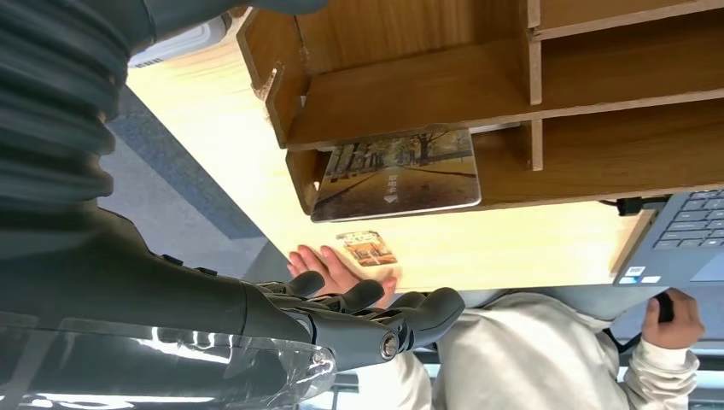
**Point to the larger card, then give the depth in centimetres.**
(398, 174), 13cm

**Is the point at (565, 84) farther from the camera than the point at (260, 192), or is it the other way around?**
The point at (260, 192), I'd say.

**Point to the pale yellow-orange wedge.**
I don't see any pale yellow-orange wedge in this image.

